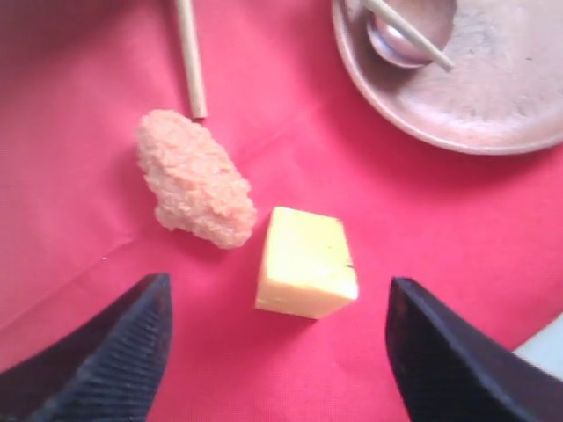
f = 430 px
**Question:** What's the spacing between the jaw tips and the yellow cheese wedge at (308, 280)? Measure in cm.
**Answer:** The yellow cheese wedge at (308, 280) is 3.4 cm away.

